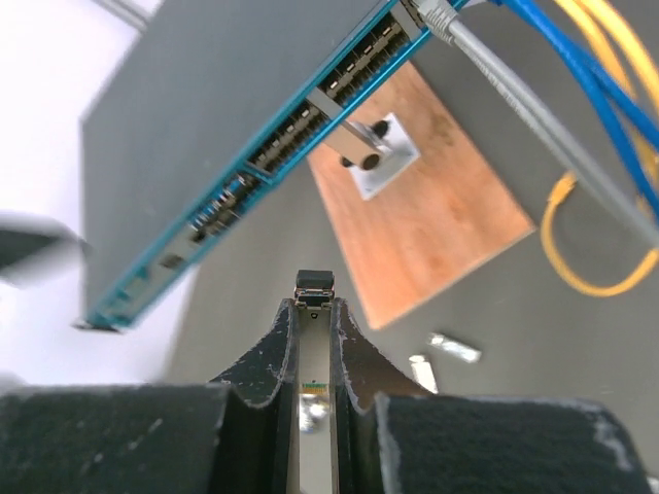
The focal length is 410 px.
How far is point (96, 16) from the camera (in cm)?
74.3
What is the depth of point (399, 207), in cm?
53.3
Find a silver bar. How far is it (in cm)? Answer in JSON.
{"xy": [449, 345], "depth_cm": 44.2}
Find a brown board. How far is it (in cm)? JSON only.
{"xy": [447, 215], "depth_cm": 48.1}
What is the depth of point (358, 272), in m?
0.550
